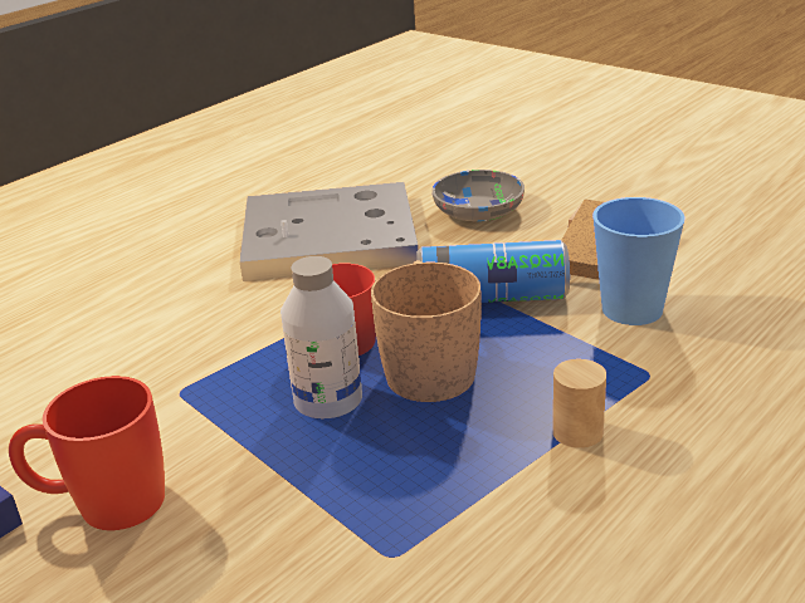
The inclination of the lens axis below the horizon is 31 deg.
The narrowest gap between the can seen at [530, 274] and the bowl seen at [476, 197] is 10.6 centimeters.
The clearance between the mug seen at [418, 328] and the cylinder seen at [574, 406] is 7.4 centimeters.
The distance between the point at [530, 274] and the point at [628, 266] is 8.9 centimeters.
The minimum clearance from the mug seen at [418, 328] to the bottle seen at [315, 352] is 1.6 centimeters.
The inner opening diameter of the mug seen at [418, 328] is 8.1 centimeters.
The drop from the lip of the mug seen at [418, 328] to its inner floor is 7.7 centimeters.
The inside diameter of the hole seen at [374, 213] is 2.2 centimeters.
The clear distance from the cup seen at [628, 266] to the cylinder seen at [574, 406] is 13.1 centimeters.
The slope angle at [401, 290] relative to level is 88 deg.
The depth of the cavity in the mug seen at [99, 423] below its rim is 7.9 centimeters.
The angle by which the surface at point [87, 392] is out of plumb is 0 deg.
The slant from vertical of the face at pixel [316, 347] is 0 deg.
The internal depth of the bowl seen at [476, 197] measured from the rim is 2.3 centimeters.
